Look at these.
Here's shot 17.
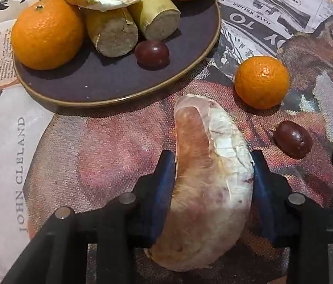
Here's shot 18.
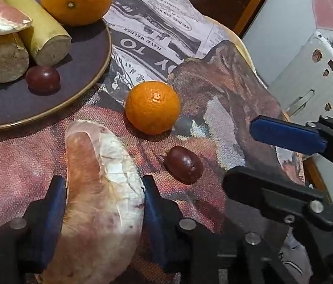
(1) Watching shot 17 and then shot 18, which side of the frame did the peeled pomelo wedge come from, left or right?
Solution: right
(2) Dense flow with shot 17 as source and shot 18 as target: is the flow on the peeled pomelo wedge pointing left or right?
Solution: left
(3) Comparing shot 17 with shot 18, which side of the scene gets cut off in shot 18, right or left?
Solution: left
